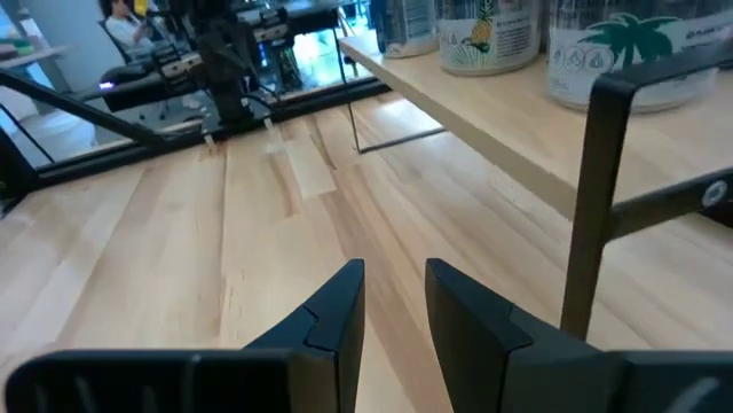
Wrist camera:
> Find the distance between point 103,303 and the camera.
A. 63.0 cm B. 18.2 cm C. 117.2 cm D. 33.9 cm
D
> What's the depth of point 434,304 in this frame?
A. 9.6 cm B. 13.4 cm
A
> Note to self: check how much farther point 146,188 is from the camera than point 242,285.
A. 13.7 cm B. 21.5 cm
B
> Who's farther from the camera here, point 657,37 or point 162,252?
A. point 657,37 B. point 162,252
B
